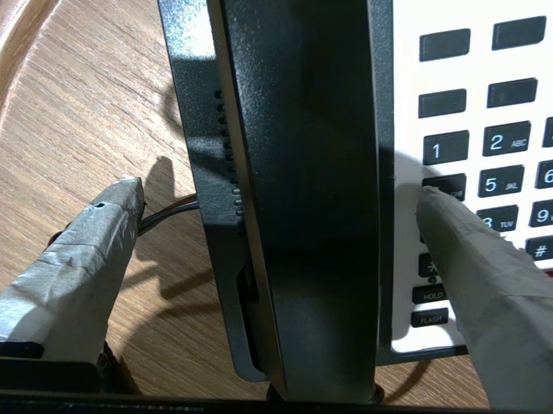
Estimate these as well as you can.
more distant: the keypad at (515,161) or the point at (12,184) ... the point at (12,184)
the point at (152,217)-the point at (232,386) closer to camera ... the point at (152,217)
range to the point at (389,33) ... 0.118 metres
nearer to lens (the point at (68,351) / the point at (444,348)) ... the point at (68,351)
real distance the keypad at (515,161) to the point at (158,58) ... 0.144 metres
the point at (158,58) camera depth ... 0.157 metres
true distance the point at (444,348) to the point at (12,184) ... 0.211 metres
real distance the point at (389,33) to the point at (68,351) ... 0.125 metres
